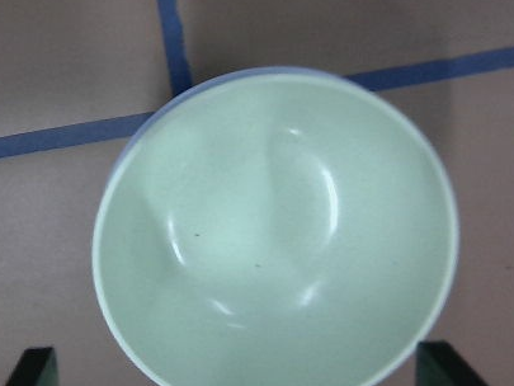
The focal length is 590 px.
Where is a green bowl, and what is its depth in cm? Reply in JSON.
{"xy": [276, 234], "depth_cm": 29.0}
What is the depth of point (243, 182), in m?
0.282
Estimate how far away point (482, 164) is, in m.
0.298
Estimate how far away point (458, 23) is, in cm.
27.7
